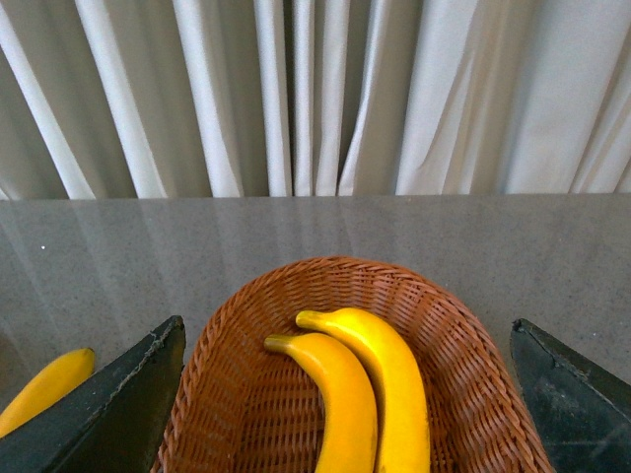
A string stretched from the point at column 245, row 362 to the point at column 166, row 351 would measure 27.7 cm.
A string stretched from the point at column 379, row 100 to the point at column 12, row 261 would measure 56.3 cm.
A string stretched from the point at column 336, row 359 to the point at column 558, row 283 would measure 32.1 cm.
